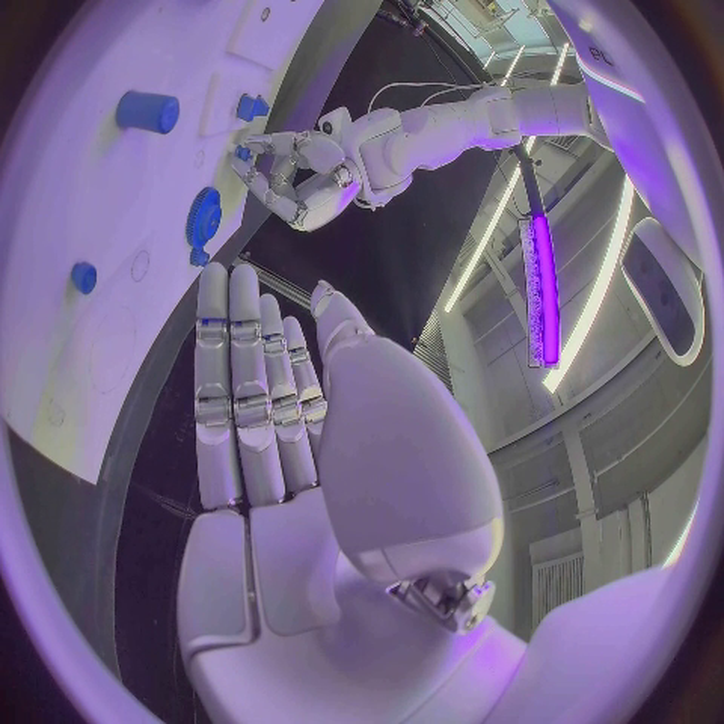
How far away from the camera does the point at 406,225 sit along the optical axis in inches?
37.23

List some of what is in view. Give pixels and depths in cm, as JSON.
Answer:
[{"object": "gear", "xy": [204, 219], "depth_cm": 17.2}]

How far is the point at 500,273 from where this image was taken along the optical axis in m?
2.15

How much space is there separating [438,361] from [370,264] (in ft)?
3.56

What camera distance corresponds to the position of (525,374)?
189.4 centimetres

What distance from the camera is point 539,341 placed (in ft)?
1.51

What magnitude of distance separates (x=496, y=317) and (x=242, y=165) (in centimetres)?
301.8

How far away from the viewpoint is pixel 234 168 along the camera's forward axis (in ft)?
0.64

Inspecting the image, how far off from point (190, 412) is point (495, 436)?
2.68 metres

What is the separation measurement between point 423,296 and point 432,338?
2.434ft

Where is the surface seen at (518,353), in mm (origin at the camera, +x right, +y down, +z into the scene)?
(1987, -78, 2024)

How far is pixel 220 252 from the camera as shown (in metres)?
0.30

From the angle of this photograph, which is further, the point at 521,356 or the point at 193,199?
the point at 521,356

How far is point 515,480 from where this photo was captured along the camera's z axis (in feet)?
5.31

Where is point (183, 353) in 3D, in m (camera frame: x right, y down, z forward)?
(-0.634, -0.024, 0.596)

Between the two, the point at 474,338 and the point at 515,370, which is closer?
the point at 515,370

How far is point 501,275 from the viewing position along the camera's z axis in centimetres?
212.9

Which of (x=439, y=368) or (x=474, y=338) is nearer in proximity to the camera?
(x=439, y=368)
